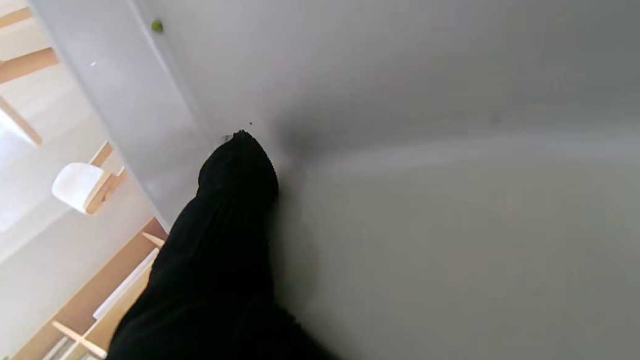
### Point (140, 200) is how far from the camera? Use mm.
363mm or so.

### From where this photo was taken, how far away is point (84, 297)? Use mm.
I'd say 305mm.

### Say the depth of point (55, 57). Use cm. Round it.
Roughly 35cm.

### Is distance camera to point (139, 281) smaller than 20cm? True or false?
false

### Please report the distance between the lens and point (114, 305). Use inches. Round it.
It's 13in away.

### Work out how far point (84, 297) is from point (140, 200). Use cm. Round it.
Around 11cm.

